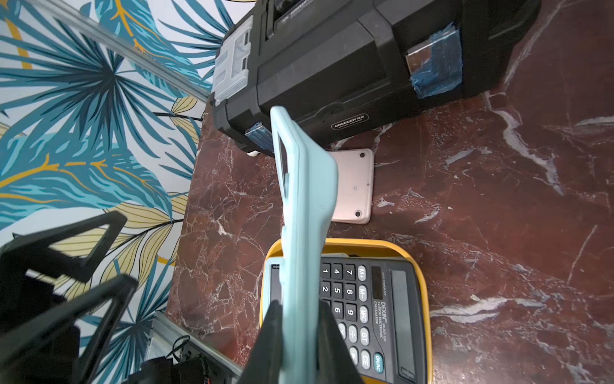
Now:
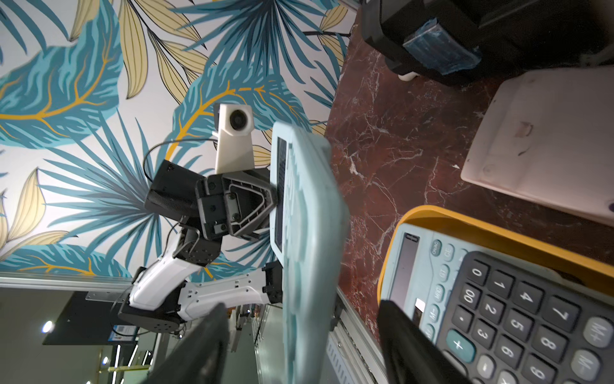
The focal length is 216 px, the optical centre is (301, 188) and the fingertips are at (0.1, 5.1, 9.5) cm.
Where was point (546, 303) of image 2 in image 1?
[344, 270]
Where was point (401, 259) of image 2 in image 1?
[272, 286]
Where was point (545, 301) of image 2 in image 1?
[343, 269]
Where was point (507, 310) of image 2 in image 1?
[332, 285]
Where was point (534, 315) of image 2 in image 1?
[342, 280]
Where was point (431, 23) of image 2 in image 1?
[259, 124]
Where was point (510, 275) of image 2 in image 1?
[328, 263]
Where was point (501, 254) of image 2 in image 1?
[323, 254]
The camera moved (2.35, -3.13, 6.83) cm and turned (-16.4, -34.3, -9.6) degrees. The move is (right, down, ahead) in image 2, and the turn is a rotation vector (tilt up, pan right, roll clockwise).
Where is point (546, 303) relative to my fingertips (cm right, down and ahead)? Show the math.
In image 1: (344, 270)
Lens distortion: small
Corrected for the turn = (344, 270) rotated by (16.4, 34.3, 9.6) degrees = (493, 239)
Shift in y = 239 − 303 = -64 px
Pixels from centre = 239 − 188 = 51 px
Depth = (focal length × move down − pixels from centre × move ahead) ÷ shift = (216 × (-3.13) − 51 × 6.83) ÷ (-64) = (-676.08 − 348.33) ÷ (-64) = -1024.41 ÷ (-64) = 16.0 cm
Right of the camera ≈ 18.2 cm
Down from the camera ≈ 7.9 cm
Offset = (right, down, depth) − fingertips = (18.2, 7.9, 16.0) − (0.1, 5.1, 9.5) = (18.1, 2.8, 6.5) cm
Between the fingers? no
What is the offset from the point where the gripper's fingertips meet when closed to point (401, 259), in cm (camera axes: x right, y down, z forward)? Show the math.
In image 1: (272, 286)
Lens distortion: small, but non-square pixels can throw off triangulation
Depth ≈ 27.9 cm
Right of the camera ≈ 12.9 cm
Down from the camera ≈ 8.5 cm
Offset = (right, down, depth) − fingertips = (12.9, 8.5, 27.9) − (0.1, 5.1, 9.5) = (12.8, 3.4, 18.4) cm
Between the fingers? no
